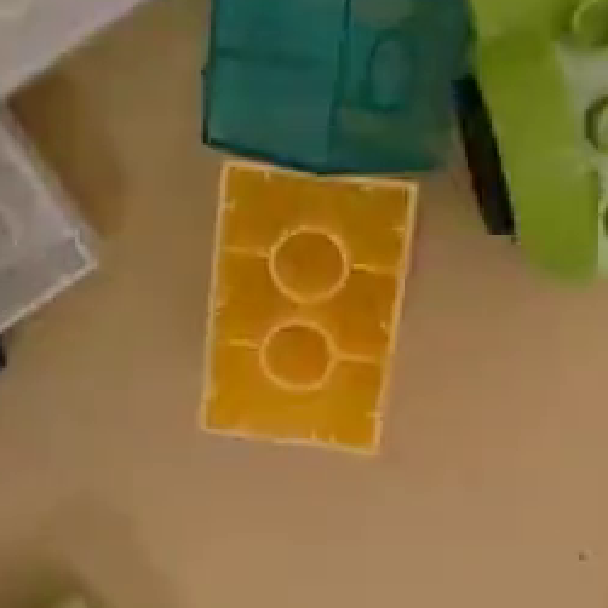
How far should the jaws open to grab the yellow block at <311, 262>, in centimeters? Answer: The yellow block at <311, 262>: about 3.1 cm.
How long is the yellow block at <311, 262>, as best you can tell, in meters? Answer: Roughly 0.047 m at its longest.
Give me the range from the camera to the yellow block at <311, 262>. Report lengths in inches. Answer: Looks like 6.3 in.
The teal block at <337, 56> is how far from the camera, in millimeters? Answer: 155 mm.
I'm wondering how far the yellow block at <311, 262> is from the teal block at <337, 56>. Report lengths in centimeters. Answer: They're about 3.4 cm apart.
